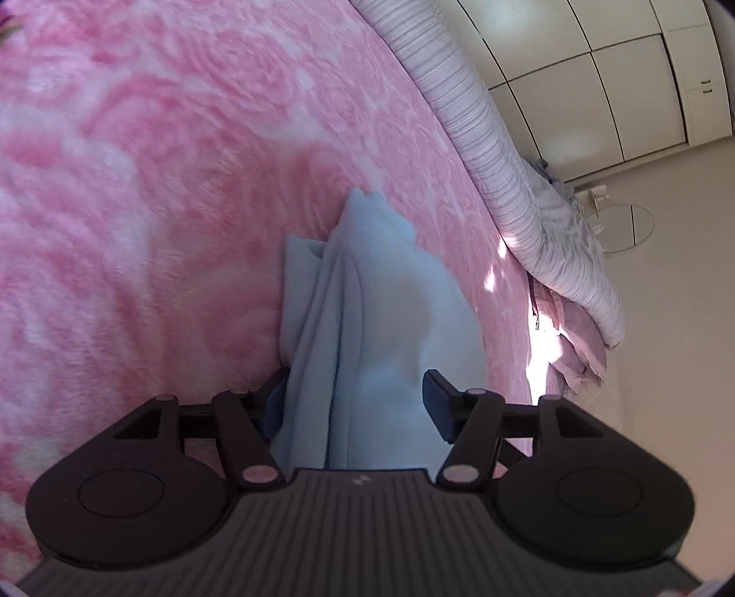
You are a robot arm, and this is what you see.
Looking at this photo, what's the depth of the pink rose-patterned blanket near x=161, y=184?
12.4 centimeters.
I need to know if pixel x=206, y=446 is closer than 6 centimeters to the camera. (Y/N)
N.
Do you think the striped duvet near x=505, y=151 or pixel x=588, y=158 is closer to the camera?
The striped duvet near x=505, y=151.
distance from camera to pixel x=534, y=39?
135.6 centimeters.
Out of pixel x=243, y=436 and pixel x=228, y=46, which is closer in?
Pixel x=243, y=436.
How far is the pink rose-patterned blanket near x=161, y=184 from the striped duvet near x=505, y=151?
72.8 centimeters.
I'd like the distance from the camera to pixel x=496, y=63.
153.7 centimeters.
